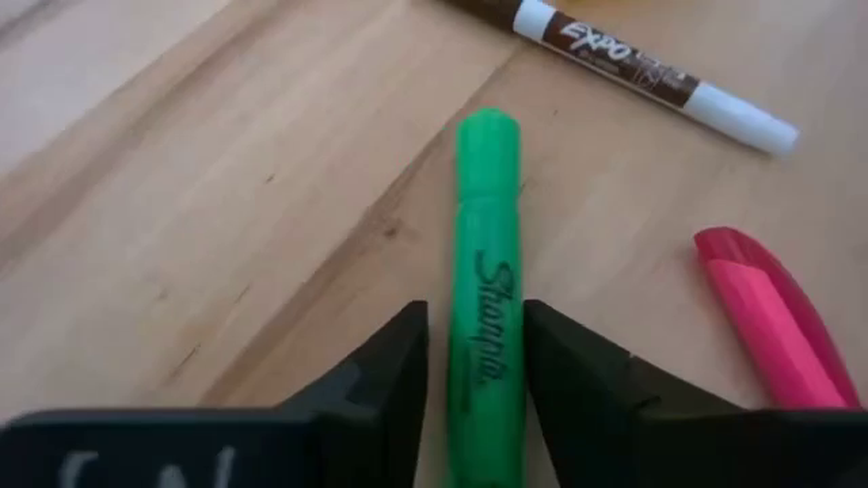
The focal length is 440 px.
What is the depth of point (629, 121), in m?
0.118
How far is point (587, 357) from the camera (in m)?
0.074
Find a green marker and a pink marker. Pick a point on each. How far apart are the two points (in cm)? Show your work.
Green marker: at (484, 258), depth ≈ 9.5 cm
Pink marker: at (765, 319), depth ≈ 9.4 cm
Gap in the image plane ≈ 6.2 cm
Depth gap = 9.5 - 9.4 = 0.1 cm
Straight-line distance = √(gap in the image plane² + depth gap²) = √(6.2² + 0.1²) = 6.2 cm
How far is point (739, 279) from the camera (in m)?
0.097
